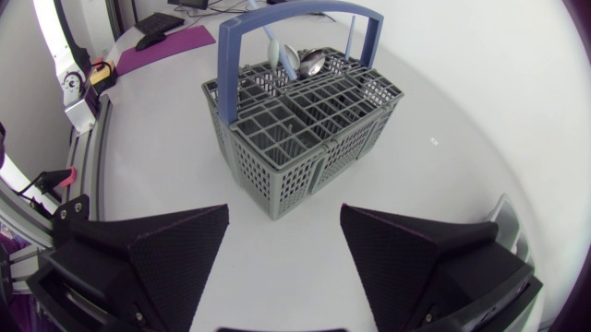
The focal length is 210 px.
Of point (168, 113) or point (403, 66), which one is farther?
point (403, 66)

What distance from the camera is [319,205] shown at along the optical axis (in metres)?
0.270

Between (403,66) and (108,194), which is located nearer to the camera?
(108,194)

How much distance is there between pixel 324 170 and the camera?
23.3 cm

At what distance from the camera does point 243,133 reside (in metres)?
0.175

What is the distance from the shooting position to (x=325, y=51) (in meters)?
0.296

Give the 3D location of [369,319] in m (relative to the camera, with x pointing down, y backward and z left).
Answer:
(0.195, -0.177, -0.098)

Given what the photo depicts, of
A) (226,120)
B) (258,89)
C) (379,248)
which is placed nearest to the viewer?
(379,248)

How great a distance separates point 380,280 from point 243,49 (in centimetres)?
60.6

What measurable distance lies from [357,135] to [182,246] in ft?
0.685

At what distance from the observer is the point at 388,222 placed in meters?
0.066

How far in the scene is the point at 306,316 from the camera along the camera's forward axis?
7.17 inches

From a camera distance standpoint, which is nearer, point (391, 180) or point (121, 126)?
point (391, 180)

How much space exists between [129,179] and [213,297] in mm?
220

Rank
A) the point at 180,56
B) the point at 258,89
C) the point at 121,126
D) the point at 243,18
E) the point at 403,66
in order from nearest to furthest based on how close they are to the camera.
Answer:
the point at 243,18 < the point at 258,89 < the point at 121,126 < the point at 180,56 < the point at 403,66

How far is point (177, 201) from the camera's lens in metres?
0.254

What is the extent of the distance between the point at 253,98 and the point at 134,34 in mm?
1000

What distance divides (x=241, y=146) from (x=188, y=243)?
0.121 m

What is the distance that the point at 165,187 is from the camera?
264 millimetres

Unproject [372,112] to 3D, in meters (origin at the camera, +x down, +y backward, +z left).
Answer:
(-0.046, -0.209, -0.092)

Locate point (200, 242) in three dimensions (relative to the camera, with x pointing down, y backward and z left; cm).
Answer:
(3.4, -7.3, 3.4)

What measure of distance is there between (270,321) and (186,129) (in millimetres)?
316

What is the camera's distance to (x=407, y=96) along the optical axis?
465 millimetres
